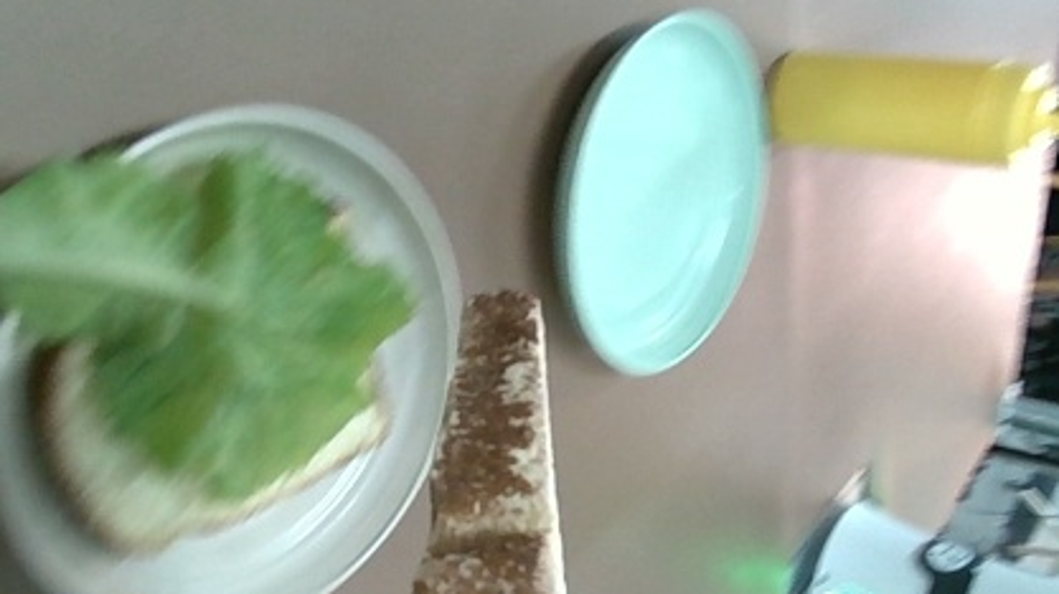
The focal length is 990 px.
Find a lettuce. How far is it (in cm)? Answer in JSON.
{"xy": [232, 321], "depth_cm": 32.1}
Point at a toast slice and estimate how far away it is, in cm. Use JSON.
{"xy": [138, 506], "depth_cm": 34.6}
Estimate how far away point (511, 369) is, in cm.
16.2
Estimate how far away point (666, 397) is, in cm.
67.0
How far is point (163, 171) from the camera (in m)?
0.324
